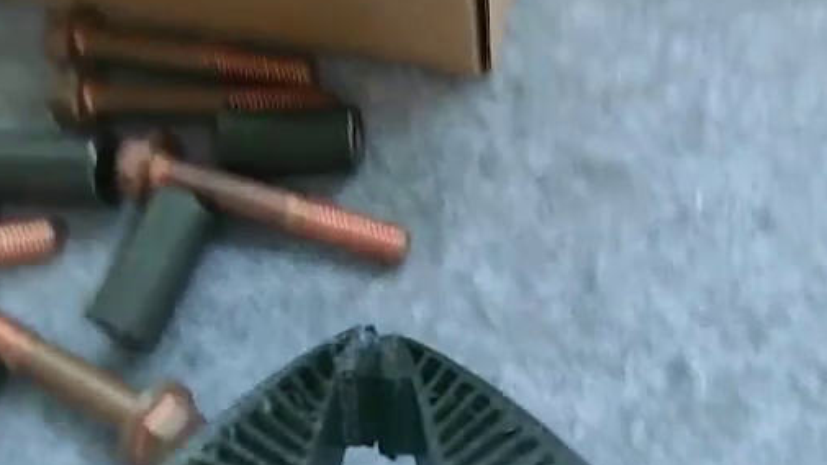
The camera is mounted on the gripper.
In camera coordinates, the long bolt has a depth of 185 mm.
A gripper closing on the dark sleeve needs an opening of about 19 mm.
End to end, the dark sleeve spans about 38 mm.
